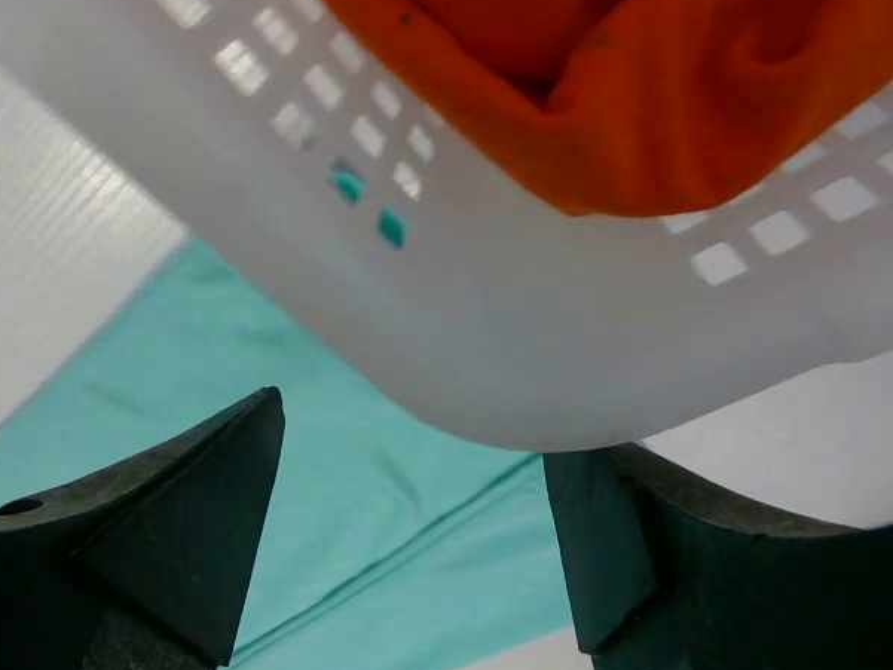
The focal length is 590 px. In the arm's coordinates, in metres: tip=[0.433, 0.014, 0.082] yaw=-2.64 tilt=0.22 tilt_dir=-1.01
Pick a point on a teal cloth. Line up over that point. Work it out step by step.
Teal cloth: at (409, 560)
Going straight down, the gripper lands at: (418, 266)
Offset right in the picture: about -0.008 m
Offset up in the picture: about -0.193 m
Picture right, in the arm's axes = (cos(yaw), sin(yaw)) = (cos(-2.64), sin(-2.64)) = (-0.877, -0.481)
Picture up, in the arm's axes = (-sin(yaw), cos(yaw)) = (0.481, -0.877)
Move = offset right * picture right + offset up * picture up = -0.008 * (-0.877, -0.481) + (-0.193) * (0.481, -0.877) = (-0.086, 0.173) m
Goal = tip + move = (0.433, 0.014) + (-0.086, 0.173) = (0.347, 0.187) m
Distance to move = sqrt((-0.086)^2 + 0.173^2) = 0.193 m
Lined up already (within 0.02 m)? 0.193 >= 0.02, so no
